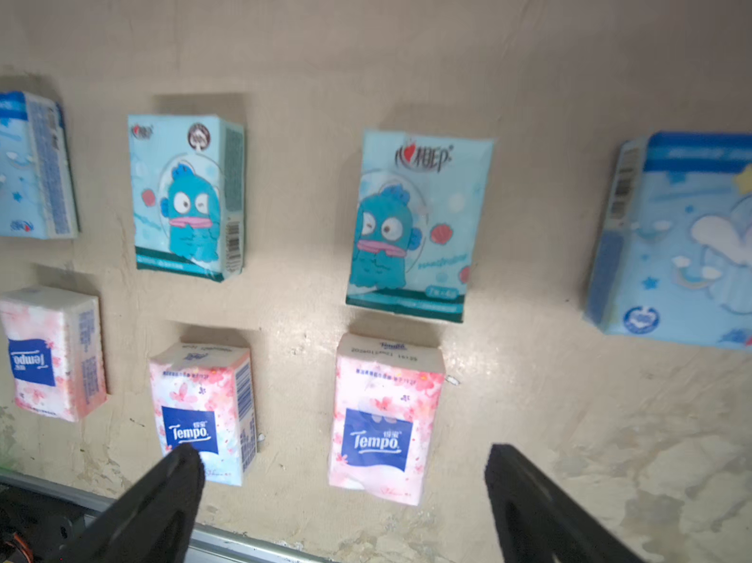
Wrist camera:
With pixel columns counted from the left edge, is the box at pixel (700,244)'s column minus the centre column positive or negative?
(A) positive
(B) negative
A
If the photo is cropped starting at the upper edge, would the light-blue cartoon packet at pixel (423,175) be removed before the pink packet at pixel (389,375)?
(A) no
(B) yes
B
